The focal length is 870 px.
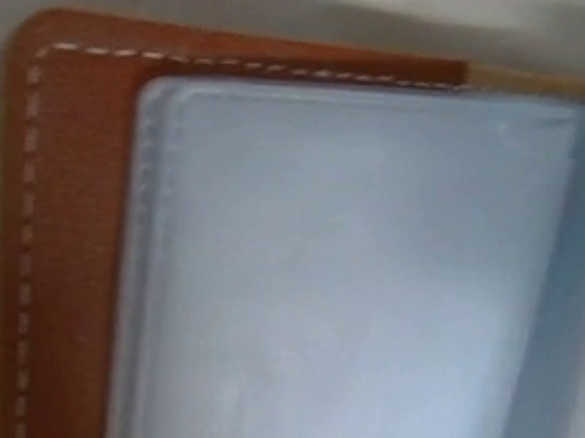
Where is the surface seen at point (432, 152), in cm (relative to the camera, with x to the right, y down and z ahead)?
(1.7, -0.8, 11.4)

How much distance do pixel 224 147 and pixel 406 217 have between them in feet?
0.09

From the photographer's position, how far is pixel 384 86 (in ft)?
0.37

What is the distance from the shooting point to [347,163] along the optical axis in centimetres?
10.8

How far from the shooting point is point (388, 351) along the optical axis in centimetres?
11.7

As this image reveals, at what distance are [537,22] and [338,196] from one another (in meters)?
0.04

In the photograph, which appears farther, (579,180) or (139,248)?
(579,180)

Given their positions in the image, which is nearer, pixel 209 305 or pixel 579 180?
pixel 209 305

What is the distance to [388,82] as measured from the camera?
112 millimetres

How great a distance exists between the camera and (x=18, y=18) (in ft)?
0.30

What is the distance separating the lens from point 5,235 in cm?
9.5

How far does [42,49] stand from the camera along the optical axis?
9.2 centimetres

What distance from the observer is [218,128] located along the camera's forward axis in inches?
3.90

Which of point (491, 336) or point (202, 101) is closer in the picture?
point (202, 101)

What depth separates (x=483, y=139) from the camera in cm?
11.7

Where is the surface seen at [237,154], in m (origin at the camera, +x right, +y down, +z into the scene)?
(-0.006, -0.007, 0.101)

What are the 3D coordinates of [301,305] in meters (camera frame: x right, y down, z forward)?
(0.001, 0.011, 0.109)

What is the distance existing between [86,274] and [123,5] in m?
0.03

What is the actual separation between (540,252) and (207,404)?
5.3cm

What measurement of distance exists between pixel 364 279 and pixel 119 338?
0.03m

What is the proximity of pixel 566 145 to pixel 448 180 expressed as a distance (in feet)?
0.06
